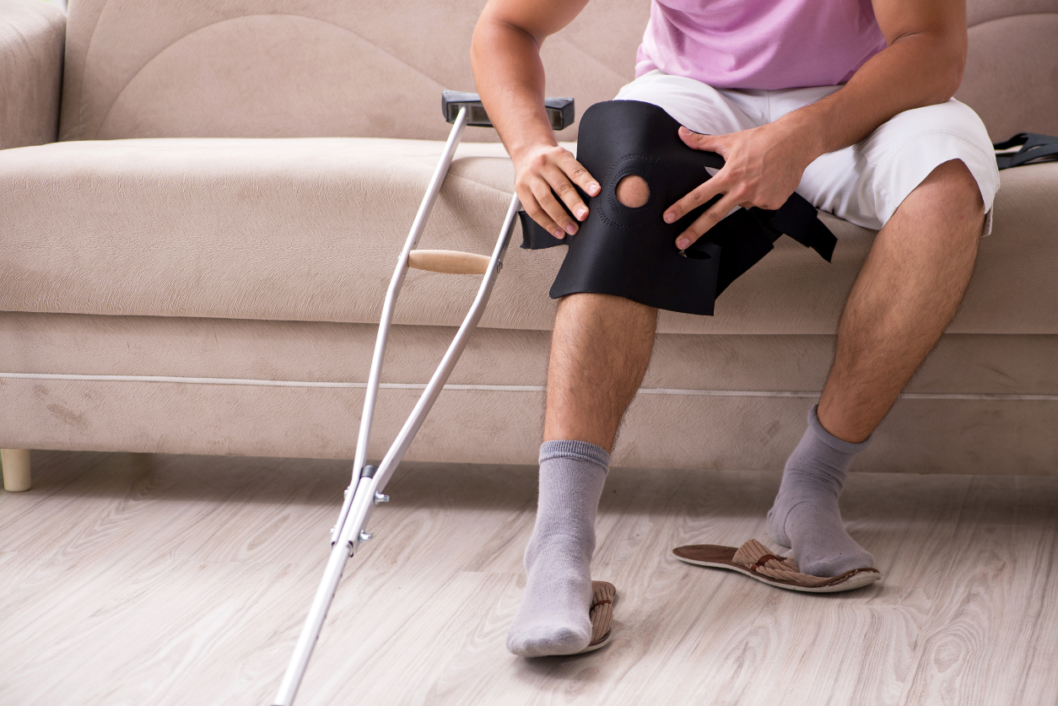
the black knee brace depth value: 1.44 m.
